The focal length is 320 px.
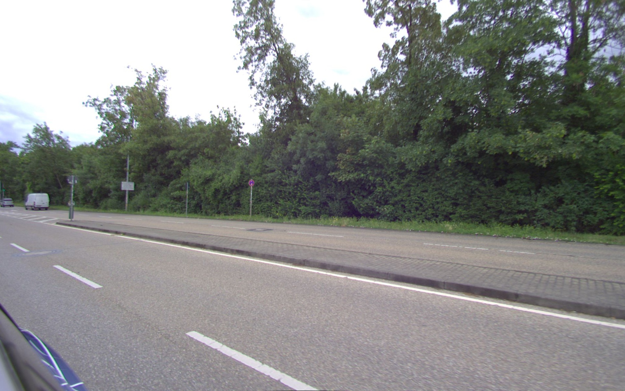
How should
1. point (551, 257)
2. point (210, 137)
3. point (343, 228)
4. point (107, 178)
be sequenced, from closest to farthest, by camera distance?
point (551, 257), point (343, 228), point (210, 137), point (107, 178)

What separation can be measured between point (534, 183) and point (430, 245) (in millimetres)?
6605

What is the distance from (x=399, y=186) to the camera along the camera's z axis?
635 inches

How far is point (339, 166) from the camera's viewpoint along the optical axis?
18.2 metres

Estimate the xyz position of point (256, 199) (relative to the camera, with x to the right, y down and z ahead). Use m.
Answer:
(-3.61, 0.34, 22.64)

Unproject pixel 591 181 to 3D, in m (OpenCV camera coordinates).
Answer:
(10.75, -0.49, 12.28)

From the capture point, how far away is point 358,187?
58.7 ft

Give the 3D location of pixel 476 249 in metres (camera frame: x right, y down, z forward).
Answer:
(4.76, 1.50, 9.14)

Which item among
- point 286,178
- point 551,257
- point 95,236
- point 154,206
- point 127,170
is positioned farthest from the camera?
point 127,170

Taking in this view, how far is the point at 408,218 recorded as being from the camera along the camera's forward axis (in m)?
16.0

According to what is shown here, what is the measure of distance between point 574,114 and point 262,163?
17.3m

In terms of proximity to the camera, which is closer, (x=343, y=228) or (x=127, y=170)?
(x=343, y=228)

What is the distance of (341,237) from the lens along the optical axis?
12.2 meters

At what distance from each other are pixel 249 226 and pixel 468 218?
35.0 ft

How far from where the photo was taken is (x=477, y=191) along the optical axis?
47.2ft

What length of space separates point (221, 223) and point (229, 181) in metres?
4.35

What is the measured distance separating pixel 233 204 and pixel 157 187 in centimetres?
1309

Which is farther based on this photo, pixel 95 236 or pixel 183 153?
pixel 183 153

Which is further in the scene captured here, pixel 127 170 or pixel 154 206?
pixel 127 170

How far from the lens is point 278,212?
2182 cm

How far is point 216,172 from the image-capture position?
1028 inches

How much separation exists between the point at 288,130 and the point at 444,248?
18.7m

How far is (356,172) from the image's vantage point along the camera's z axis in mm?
17807
